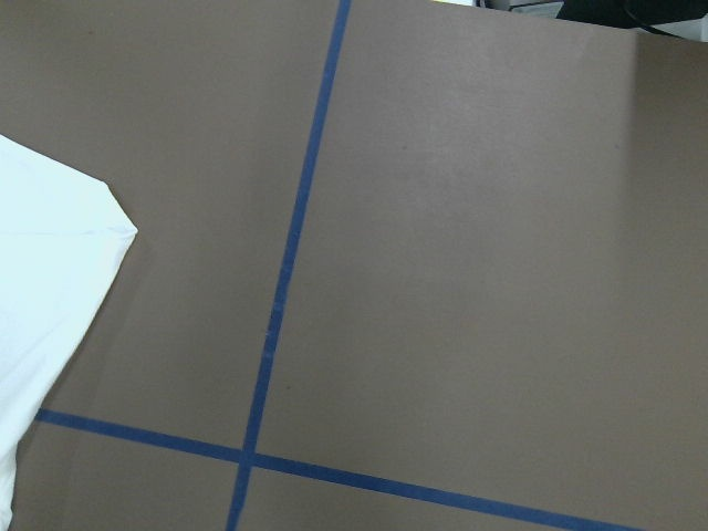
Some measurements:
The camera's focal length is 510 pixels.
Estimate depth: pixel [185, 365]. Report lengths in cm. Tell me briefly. Close to 40.2cm.
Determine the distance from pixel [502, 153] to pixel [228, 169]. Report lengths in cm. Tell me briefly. 22.8cm or so.
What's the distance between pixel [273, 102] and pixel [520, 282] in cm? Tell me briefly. Looks like 25.3cm.
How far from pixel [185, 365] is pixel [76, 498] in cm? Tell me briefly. Straight line: 12.7cm.
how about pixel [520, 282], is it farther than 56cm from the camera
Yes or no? no
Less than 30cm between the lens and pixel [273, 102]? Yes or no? no
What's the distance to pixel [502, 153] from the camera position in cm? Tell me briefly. 42.3cm from the camera.
